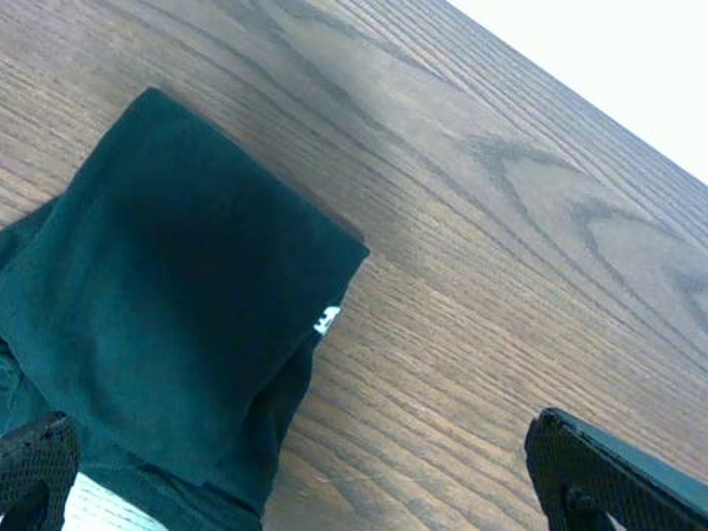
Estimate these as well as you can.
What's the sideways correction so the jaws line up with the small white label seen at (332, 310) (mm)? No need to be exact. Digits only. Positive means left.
-16
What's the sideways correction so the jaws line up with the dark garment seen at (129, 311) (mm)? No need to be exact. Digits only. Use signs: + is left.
80
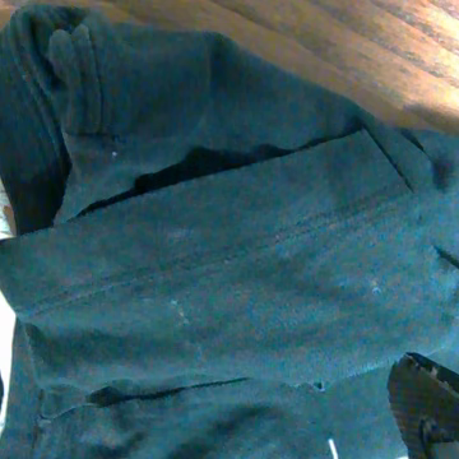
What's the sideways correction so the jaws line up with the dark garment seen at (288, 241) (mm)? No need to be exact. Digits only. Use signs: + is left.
-32
